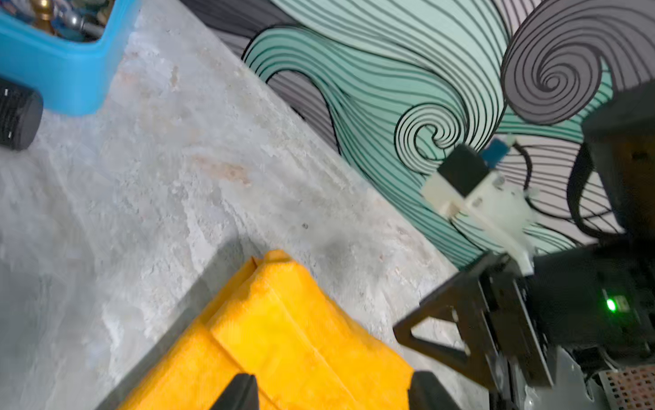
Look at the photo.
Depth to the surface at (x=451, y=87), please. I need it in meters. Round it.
About 0.40 m.
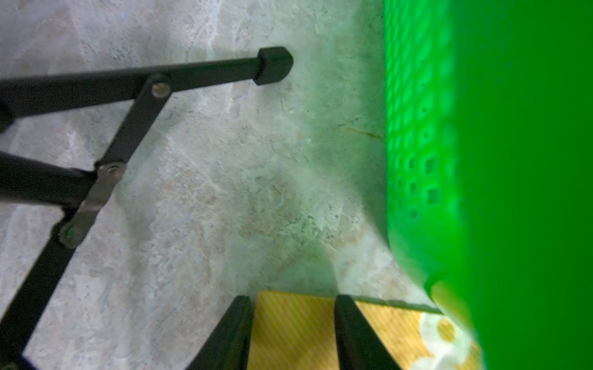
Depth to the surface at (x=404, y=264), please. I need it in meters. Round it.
About 0.09 m.
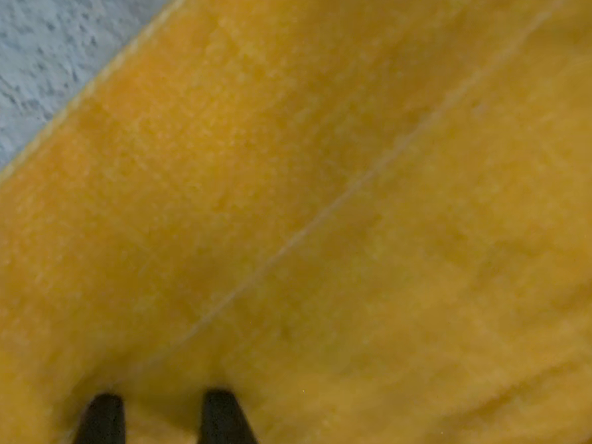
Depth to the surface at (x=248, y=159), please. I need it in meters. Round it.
About 0.08 m.
